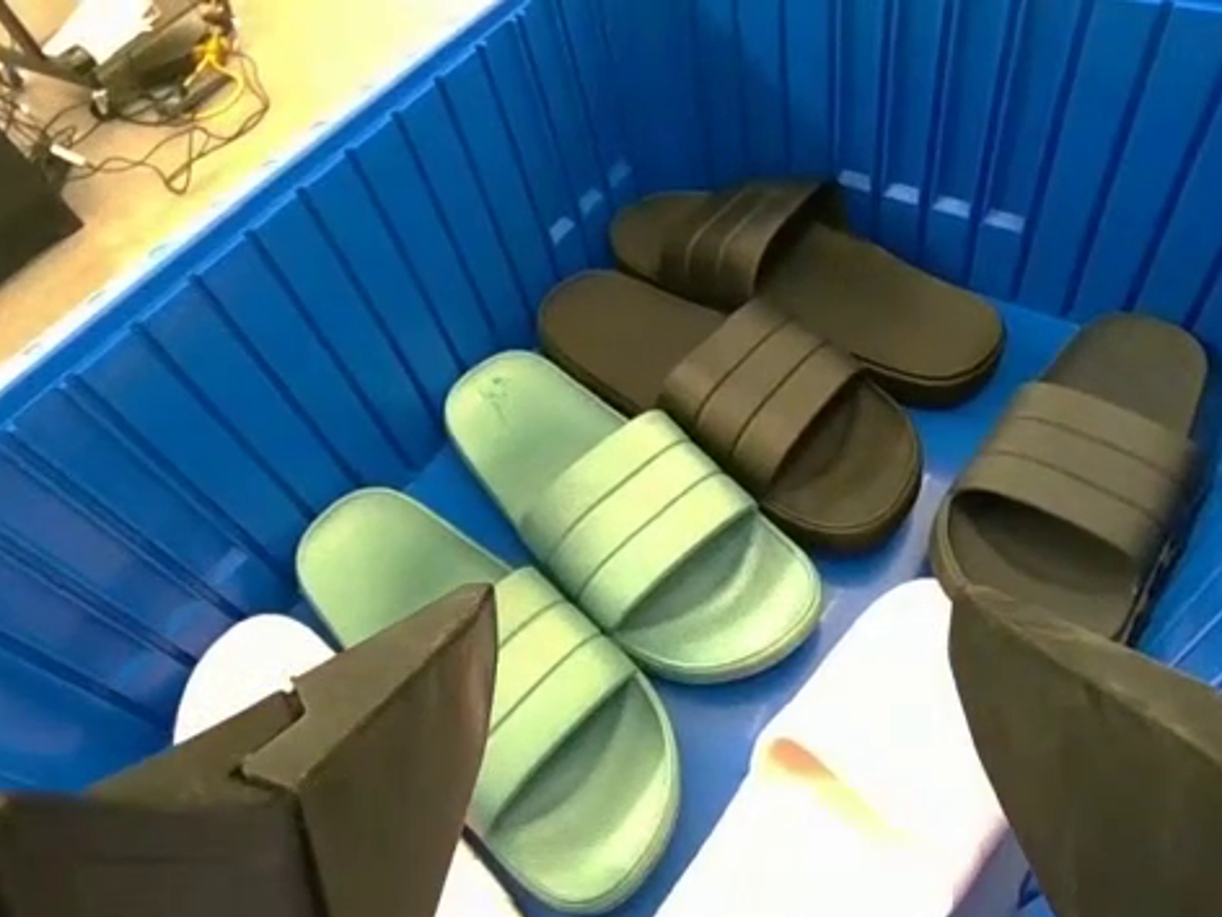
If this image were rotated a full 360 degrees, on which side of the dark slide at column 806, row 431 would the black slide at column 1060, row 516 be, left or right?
right
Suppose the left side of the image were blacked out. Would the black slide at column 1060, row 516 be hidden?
no
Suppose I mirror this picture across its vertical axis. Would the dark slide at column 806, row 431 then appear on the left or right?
left
